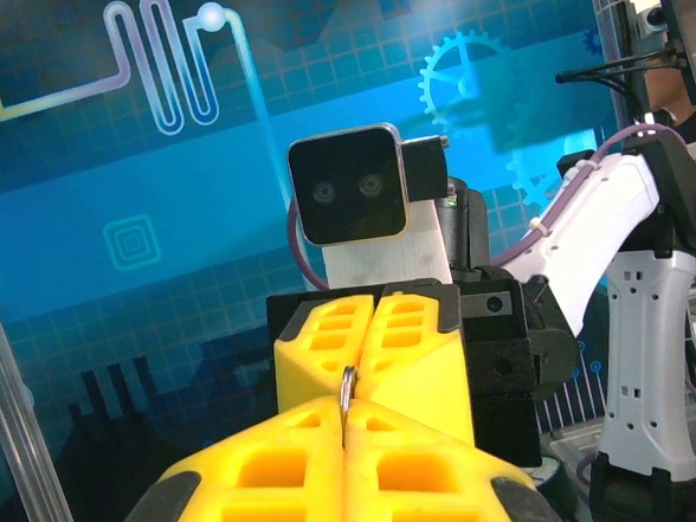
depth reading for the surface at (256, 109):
67 cm
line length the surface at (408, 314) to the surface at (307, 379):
4 cm
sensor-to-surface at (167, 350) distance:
71 cm
